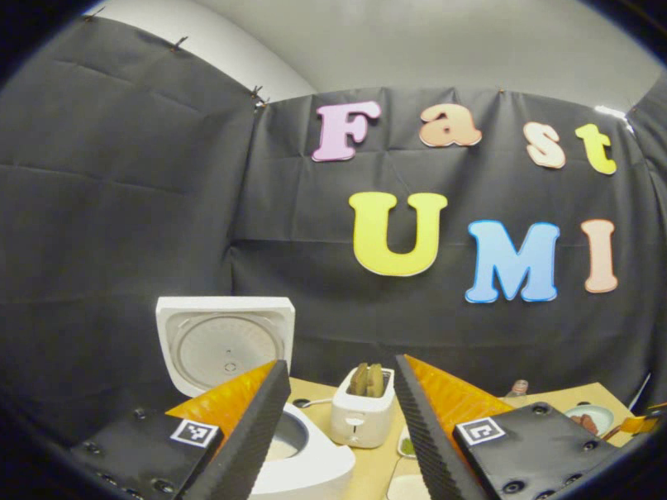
Between the spot at (x=416, y=256) and the spot at (x=237, y=235), the nearer to the camera turns out to be the spot at (x=416, y=256).
The photo places the spot at (x=473, y=200) at a depth of thirty-two inches.
The spot at (x=285, y=64) lies at roughly seventy-nine inches from the camera.
In this photo, of the spot at (x=231, y=413) and the spot at (x=246, y=230), the one closer to the camera is the spot at (x=231, y=413).
In the real scene, the spot at (x=416, y=256) and the spot at (x=285, y=64) are separated by one hundred inches, point to point.
The camera is separated from the spot at (x=388, y=434) by nineteen inches.
